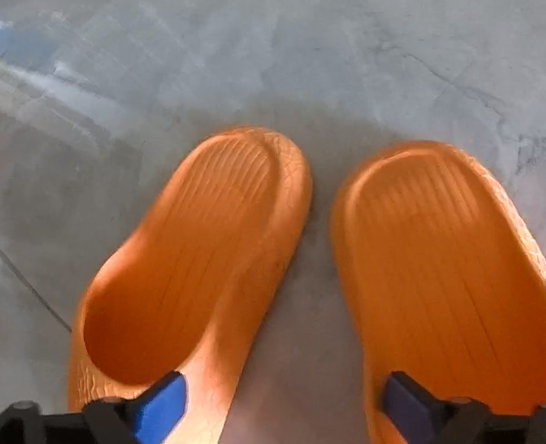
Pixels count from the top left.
Range to the point at (166, 109)? Measure in cm.
30.8
What is the distance between the camera and the point at (108, 38)? Measure in cm.
38.2
Can you tell how far the grey tiled floor at (402, 52) is from the camera? Measure in cm.
24.3
the camera and the point at (100, 87) more than 90 centimeters apart?
No.
Compute the norm of the vector from the grey tiled floor at (402, 52) to the point at (100, 87). Measure in cm.
27.6
